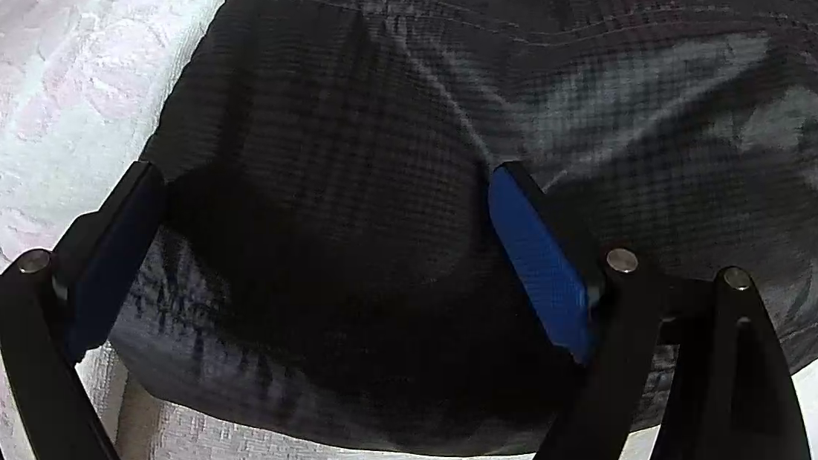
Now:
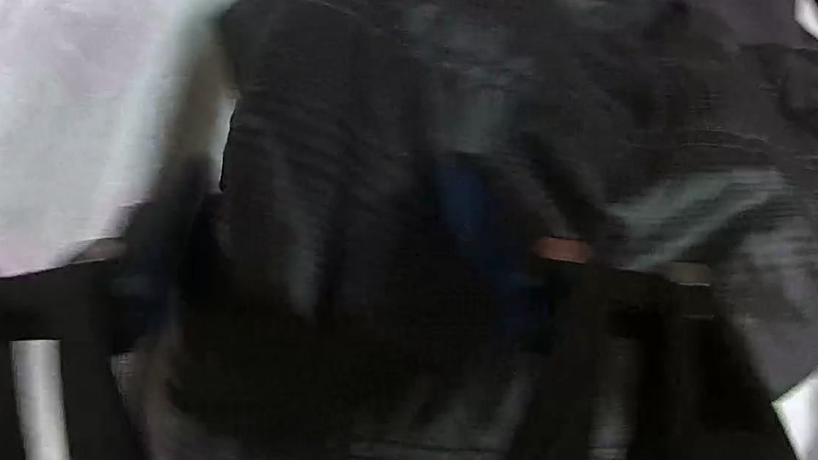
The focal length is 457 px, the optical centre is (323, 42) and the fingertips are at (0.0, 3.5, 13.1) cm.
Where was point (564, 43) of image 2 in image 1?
out of view
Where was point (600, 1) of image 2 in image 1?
out of view
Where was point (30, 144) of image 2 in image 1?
[75, 160]
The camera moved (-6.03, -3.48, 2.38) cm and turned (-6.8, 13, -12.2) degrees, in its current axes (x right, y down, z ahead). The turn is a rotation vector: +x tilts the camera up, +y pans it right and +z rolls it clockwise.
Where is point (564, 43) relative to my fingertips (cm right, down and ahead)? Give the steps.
In image 1: out of view, so can't triangulate
Estimated depth ≈ 14.3 cm
Right of the camera ≈ 8.4 cm
Down from the camera ≈ 0.0 cm
Offset = (right, down, depth) - fingertips = (8.4, 0.0, 14.3) - (0.0, 3.5, 13.1) = (8.4, -3.5, 1.2) cm
Is that point where the fingertips would close? no
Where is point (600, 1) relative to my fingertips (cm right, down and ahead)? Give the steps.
In image 1: out of view, so can't triangulate
Estimated depth ≈ 16.6 cm
Right of the camera ≈ 11.7 cm
Down from the camera ≈ -1.7 cm
Offset = (right, down, depth) - fingertips = (11.7, -1.7, 16.6) - (0.0, 3.5, 13.1) = (11.7, -5.2, 3.5) cm
Is that point where the fingertips would close? no
